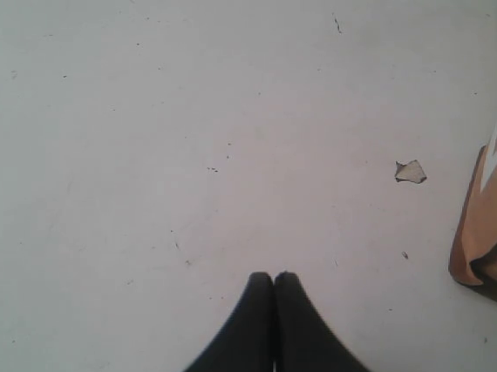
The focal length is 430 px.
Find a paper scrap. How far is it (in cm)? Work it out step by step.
Location: (410, 171)
Endpoints: (396, 171), (423, 171)
Size in the image = 423 - 396 = 27 px
True size ≈ 1.7 cm
Depth = focal length × true size / size in the image = 430 × 1.7 / 27 = 27.1 cm
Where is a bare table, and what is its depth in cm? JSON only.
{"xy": [165, 131], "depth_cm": 32.7}
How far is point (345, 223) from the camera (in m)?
0.253
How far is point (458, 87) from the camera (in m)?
0.332
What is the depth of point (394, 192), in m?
0.267
